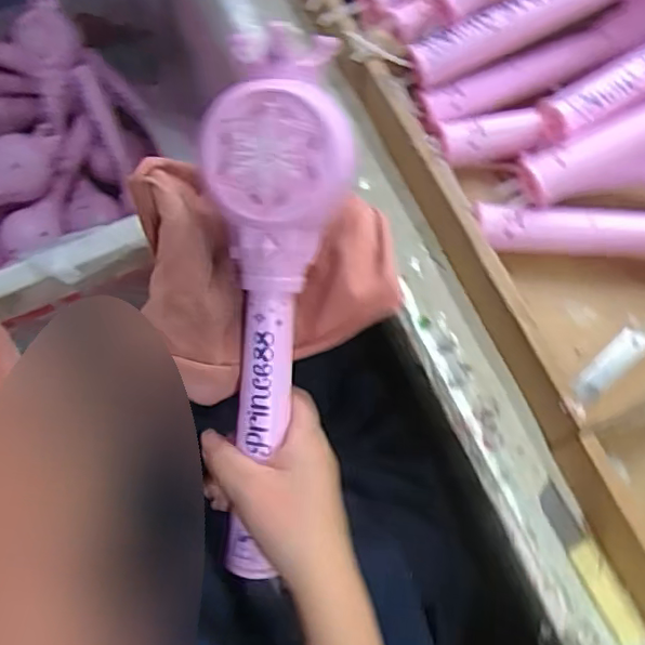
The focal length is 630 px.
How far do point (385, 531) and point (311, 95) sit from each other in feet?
1.18

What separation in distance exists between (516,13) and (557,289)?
223mm

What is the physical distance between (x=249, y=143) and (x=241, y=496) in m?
0.19

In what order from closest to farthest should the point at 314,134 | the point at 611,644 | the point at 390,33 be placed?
1. the point at 314,134
2. the point at 611,644
3. the point at 390,33

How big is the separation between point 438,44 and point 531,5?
79 millimetres

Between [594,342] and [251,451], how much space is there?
281 mm

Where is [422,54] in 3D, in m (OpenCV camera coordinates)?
(0.081, -0.217, 0.514)

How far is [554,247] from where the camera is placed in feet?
1.61

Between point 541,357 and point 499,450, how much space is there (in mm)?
78

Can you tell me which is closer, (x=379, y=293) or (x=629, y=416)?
(x=379, y=293)

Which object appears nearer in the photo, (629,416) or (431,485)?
(629,416)

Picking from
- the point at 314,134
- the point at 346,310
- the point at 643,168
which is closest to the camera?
the point at 314,134

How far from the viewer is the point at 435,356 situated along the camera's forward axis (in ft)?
1.59

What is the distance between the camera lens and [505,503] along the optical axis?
17.59 inches

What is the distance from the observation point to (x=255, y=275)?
35.3 cm

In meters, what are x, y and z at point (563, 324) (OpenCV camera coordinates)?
(0.188, 0.001, 0.494)

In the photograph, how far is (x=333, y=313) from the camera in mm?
368

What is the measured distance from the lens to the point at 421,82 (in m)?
0.52

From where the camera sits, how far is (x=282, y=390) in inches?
14.51

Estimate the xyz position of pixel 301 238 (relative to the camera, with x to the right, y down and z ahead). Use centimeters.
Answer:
(-1.2, -4.6, 34.9)

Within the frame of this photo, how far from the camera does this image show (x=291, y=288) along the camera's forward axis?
14.28 inches

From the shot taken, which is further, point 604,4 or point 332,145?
point 604,4

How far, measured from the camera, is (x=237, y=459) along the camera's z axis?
364 mm
